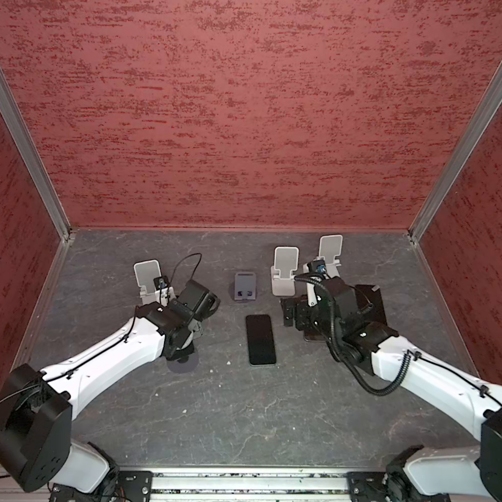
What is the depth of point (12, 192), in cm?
97.1
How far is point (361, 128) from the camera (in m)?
0.972
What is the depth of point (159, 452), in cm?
80.7
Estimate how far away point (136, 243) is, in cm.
120.4
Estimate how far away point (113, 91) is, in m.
0.901
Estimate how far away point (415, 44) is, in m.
0.820
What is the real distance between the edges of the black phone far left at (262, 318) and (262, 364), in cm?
12.6
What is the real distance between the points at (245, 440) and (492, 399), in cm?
51.7
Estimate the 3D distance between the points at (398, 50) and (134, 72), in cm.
60.3
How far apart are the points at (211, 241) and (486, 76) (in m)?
0.835
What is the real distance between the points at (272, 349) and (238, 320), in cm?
12.3
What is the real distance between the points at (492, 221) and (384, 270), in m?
0.304
